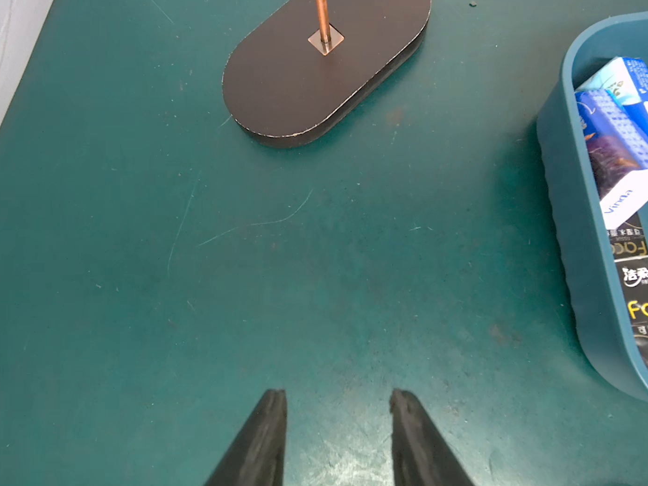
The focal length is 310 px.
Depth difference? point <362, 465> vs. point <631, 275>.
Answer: 3.9 cm
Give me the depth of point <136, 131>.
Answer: 31.1 cm
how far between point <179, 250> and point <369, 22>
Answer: 25.5 cm
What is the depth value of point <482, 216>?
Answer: 24.1 cm
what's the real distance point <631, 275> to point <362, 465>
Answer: 20.5 cm
